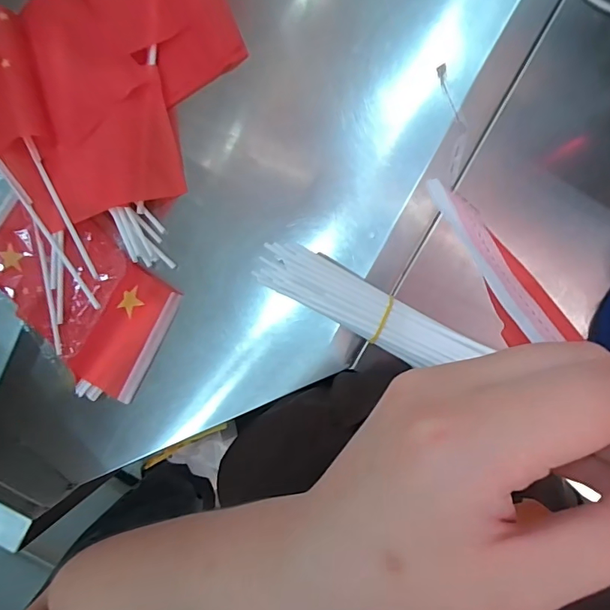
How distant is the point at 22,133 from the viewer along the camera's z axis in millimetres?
501

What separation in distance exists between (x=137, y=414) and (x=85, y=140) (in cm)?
29.3

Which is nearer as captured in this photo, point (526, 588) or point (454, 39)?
point (526, 588)

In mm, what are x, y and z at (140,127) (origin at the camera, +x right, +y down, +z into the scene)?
(-169, -181, 493)

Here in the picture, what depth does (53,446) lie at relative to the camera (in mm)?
522

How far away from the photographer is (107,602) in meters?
0.196

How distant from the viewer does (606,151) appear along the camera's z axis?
39.6 centimetres

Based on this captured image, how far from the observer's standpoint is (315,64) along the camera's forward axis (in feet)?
1.467

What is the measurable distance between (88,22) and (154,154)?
0.151 m

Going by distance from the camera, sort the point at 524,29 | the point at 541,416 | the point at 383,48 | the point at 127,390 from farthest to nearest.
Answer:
the point at 127,390, the point at 383,48, the point at 524,29, the point at 541,416

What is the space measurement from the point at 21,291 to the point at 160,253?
7.89 inches

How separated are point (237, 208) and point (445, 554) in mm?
426

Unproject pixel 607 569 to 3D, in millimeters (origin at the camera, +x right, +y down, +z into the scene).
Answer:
(69, 61, 93)

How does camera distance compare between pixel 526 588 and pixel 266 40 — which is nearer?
pixel 526 588

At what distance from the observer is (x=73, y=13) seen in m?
0.508

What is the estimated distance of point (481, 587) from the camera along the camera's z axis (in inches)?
3.78

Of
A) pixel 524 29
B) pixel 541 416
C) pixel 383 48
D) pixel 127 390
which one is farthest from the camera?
pixel 127 390

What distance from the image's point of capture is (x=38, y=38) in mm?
501

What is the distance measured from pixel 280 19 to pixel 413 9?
12.5 centimetres

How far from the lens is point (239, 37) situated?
0.481 metres

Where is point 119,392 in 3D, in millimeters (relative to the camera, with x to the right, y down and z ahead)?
(-200, 97, 489)

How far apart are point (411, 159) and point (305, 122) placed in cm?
11.3

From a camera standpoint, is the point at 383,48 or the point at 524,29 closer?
the point at 524,29
